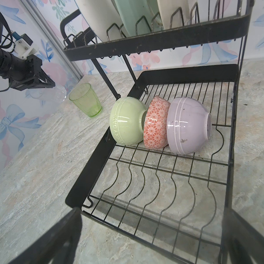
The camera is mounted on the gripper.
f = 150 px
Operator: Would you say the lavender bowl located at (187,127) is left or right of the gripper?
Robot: Confirmed: right.
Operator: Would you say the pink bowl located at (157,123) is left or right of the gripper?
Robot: Confirmed: right.
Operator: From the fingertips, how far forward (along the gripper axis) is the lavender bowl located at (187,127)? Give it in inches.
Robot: That'd be 6.8in.
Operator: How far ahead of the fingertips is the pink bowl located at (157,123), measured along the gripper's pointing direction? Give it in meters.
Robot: 0.200m.
